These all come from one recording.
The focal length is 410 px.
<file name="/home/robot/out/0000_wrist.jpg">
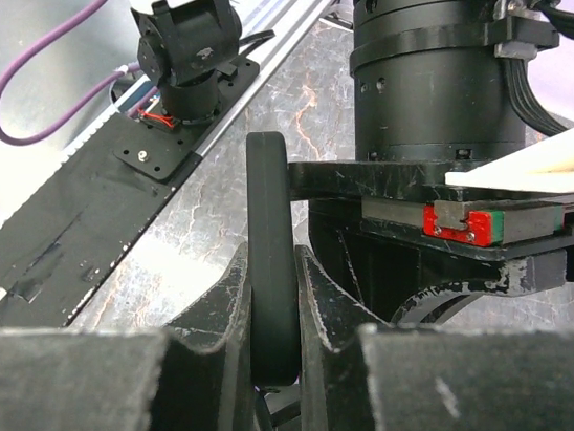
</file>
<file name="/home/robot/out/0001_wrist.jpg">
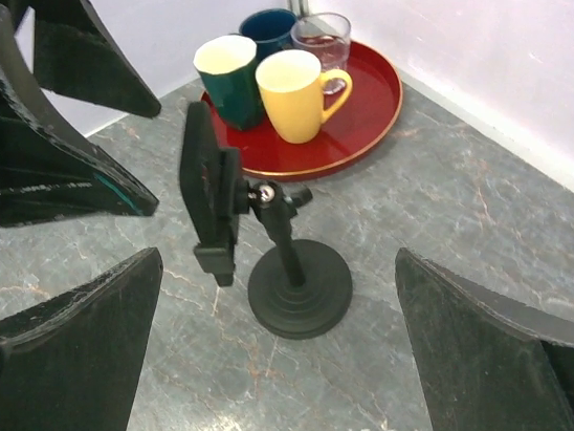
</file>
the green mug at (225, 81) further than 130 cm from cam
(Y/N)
N
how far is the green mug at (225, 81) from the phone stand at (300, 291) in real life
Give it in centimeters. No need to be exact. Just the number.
28
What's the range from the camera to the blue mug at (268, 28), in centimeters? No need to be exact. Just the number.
62
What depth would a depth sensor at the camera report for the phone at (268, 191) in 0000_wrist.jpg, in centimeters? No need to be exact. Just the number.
12
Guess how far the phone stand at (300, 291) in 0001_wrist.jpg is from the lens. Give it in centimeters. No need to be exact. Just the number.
43
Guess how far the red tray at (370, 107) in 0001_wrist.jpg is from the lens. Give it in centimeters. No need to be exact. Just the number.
59
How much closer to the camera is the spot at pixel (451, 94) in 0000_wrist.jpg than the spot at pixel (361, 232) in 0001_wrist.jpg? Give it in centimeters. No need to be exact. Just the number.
36
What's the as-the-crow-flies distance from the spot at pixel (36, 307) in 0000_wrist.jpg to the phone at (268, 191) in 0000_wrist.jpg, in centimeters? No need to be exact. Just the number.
33
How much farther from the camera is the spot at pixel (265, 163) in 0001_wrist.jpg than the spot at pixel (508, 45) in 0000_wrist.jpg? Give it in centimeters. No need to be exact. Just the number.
44
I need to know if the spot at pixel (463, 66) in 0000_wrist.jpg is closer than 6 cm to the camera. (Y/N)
N
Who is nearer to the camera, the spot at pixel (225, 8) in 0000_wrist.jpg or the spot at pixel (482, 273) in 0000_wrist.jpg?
spot at pixel (482, 273) in 0000_wrist.jpg
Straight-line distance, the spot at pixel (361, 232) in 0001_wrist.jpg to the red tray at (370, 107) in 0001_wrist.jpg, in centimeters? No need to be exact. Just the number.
21
